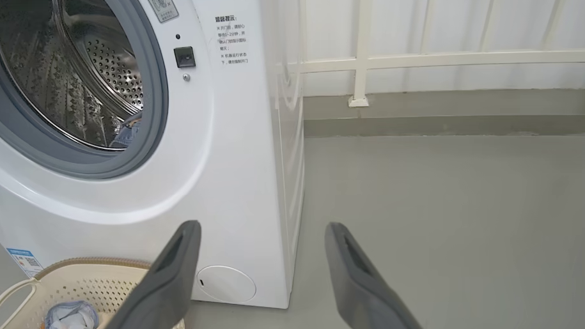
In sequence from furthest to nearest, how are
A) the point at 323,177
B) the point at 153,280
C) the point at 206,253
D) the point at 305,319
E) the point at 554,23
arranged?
the point at 554,23
the point at 323,177
the point at 305,319
the point at 206,253
the point at 153,280

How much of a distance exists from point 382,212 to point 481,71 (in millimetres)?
741

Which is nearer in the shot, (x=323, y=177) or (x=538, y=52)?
(x=323, y=177)

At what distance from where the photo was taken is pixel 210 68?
341 mm

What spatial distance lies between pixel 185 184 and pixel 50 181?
0.246 metres

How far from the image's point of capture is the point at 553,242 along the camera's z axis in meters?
0.665

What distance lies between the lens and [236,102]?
347mm

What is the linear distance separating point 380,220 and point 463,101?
64.7cm

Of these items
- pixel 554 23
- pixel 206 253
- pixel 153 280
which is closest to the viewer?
pixel 153 280

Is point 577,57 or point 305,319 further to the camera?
point 577,57

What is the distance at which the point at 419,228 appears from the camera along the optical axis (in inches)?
28.39

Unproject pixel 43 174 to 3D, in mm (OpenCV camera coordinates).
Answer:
(-397, 14, 455)

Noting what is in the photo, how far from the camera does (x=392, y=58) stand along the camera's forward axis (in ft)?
3.489

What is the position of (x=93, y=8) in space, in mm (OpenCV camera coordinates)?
(-417, -331, 622)

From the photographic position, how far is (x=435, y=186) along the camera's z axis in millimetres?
853

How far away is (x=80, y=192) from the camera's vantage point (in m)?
0.465

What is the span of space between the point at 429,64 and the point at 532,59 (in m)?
0.319

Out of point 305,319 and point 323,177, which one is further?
point 323,177

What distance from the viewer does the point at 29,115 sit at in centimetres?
46.2

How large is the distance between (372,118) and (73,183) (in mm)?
881

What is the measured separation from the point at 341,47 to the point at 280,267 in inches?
32.39

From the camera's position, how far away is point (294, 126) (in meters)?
0.572

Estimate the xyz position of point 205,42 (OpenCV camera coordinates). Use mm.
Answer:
(-91, -129, 329)
